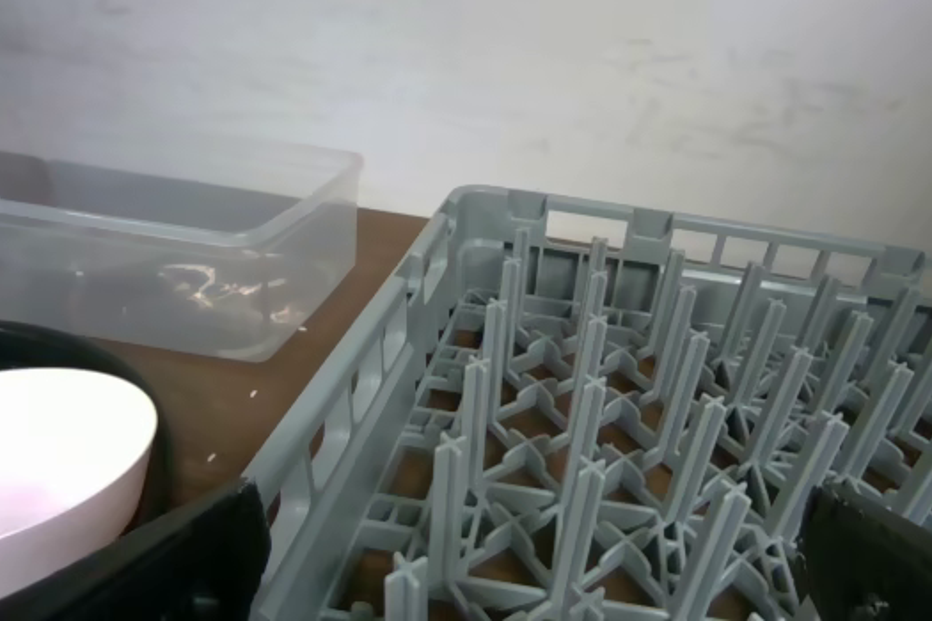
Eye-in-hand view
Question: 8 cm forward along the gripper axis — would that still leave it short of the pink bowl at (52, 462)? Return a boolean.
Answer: True

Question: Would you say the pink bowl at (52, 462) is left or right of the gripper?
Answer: The answer is left.

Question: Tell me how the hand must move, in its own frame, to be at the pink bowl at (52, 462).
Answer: The gripper should go 24.1 cm left, 12.0 cm down and 15.1 cm forward.

